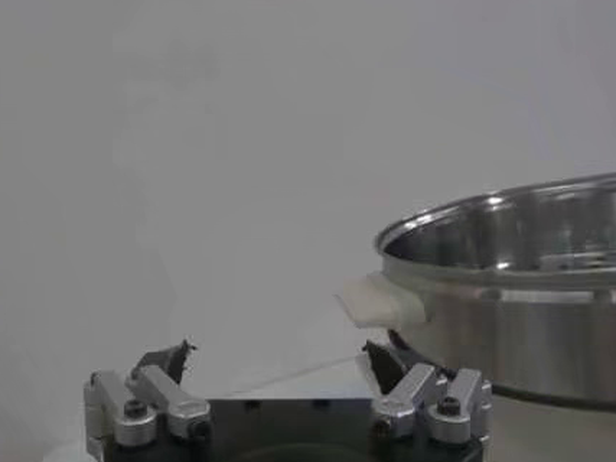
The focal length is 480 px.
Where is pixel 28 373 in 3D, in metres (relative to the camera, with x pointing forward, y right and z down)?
(0.581, -0.369, 0.187)

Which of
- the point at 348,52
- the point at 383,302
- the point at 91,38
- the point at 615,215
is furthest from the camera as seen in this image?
the point at 348,52

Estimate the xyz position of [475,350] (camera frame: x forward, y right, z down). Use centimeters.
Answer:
(28.5, 9.6, 6.9)

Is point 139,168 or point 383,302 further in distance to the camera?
point 139,168

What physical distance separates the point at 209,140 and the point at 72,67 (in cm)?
18.4

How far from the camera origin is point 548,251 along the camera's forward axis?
1.523 feet

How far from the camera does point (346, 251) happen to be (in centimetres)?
66.0

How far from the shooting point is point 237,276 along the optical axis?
2.064 ft

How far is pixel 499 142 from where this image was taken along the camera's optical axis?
681mm

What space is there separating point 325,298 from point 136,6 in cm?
44.0

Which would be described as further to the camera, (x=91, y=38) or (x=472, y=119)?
(x=472, y=119)

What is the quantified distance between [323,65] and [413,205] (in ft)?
0.727

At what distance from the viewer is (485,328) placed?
10.92 inches

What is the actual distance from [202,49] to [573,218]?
44.1cm

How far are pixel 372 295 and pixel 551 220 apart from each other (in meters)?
0.233

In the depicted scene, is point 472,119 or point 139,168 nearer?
point 139,168

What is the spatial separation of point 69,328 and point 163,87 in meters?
0.332

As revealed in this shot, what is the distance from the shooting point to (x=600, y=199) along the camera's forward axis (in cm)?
46.0

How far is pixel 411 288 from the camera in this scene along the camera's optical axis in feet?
1.028

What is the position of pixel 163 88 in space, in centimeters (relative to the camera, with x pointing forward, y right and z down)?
(56.9, -17.8, -17.4)

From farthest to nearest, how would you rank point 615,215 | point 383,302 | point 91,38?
point 91,38, point 615,215, point 383,302

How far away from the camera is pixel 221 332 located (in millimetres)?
638

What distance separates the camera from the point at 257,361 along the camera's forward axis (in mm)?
659
